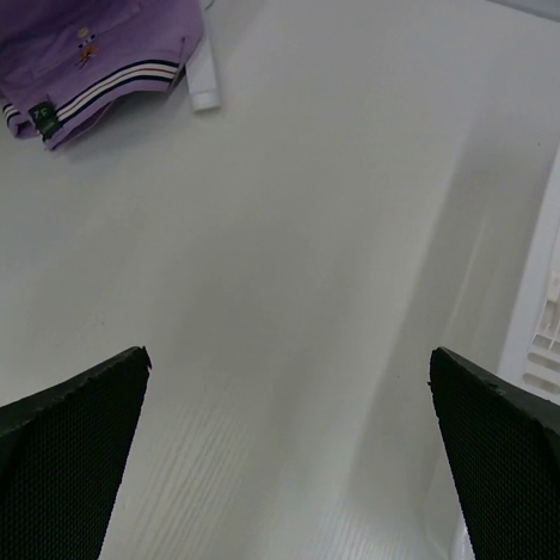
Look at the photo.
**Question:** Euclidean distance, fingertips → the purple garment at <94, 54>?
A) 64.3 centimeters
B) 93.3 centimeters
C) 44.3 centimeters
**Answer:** C

